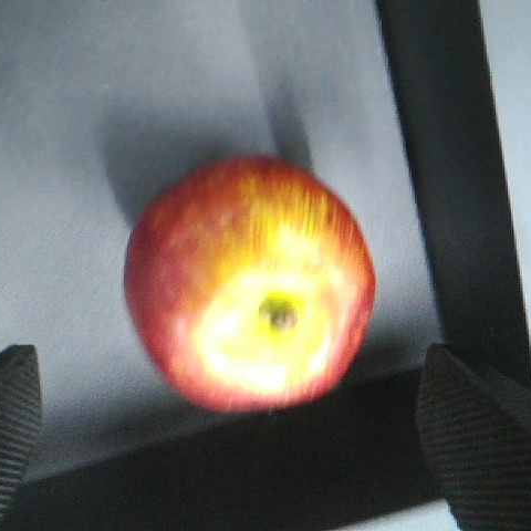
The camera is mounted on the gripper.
**Question:** Width of the apple please.
1. 13 cm
2. 7 cm
3. 25 cm
**Answer:** 2.

